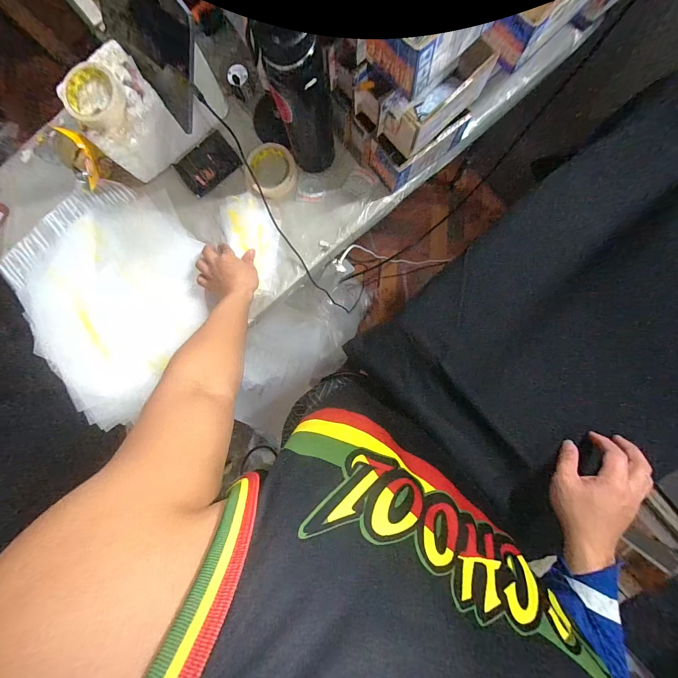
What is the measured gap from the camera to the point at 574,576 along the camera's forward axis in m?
0.334

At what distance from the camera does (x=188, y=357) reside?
1.150 ft

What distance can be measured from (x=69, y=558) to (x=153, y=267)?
588 millimetres

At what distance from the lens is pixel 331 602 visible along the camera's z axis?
133 mm

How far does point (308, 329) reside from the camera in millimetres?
871

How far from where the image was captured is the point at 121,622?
111 mm

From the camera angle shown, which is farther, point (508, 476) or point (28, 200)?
point (28, 200)

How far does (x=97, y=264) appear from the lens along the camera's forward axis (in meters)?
0.610

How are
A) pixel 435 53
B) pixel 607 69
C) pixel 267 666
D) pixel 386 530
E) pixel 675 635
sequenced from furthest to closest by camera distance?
pixel 607 69 → pixel 675 635 → pixel 435 53 → pixel 386 530 → pixel 267 666

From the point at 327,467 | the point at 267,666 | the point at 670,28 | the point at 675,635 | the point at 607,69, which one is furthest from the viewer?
the point at 607,69

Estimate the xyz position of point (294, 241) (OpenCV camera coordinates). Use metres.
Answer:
(-0.085, -0.189, 0.582)

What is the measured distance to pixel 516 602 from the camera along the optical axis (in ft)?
0.643

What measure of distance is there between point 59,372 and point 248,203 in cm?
51.4

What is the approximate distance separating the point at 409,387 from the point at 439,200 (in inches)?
44.22

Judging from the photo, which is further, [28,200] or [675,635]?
[28,200]

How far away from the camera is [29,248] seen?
2.076 ft

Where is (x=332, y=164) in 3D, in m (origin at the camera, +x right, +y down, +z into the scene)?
(-0.013, -0.337, 0.581)

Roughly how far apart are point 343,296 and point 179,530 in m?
0.743

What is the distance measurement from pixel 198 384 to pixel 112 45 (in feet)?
2.019

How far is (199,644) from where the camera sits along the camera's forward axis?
111mm

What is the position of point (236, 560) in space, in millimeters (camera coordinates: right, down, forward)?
(-46, 100, 136)

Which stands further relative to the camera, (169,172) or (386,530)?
(169,172)

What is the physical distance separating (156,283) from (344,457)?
0.566m
